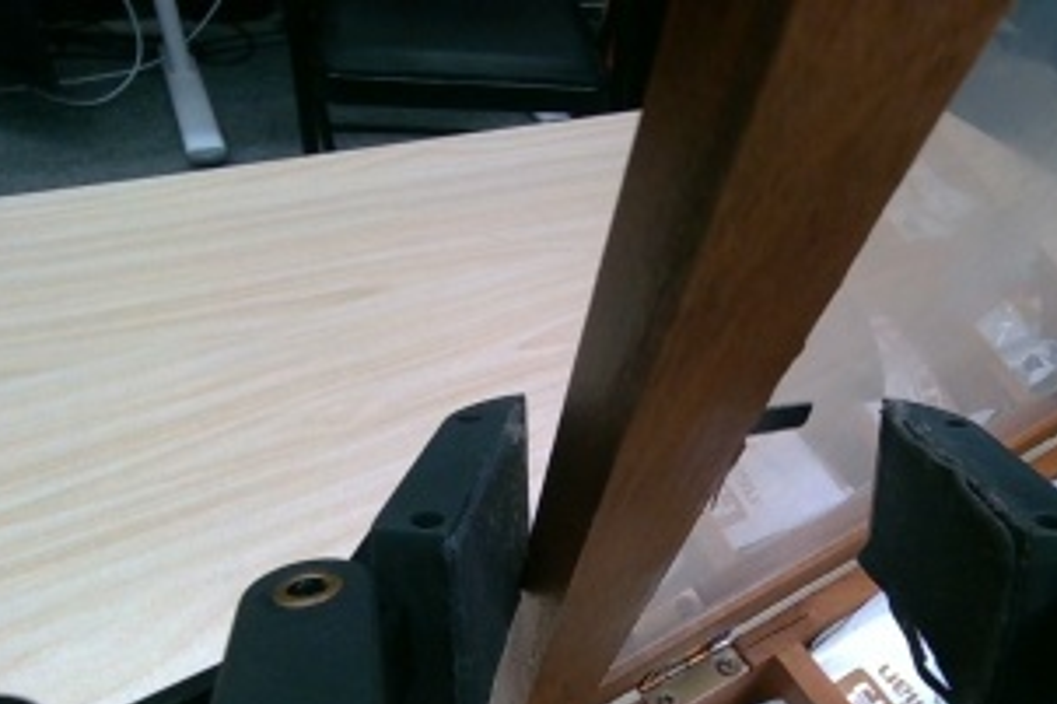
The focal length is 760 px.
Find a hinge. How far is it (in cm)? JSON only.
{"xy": [684, 681], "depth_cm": 16.1}
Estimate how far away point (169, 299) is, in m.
0.286
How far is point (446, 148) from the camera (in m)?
0.403
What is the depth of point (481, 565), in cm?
7.8
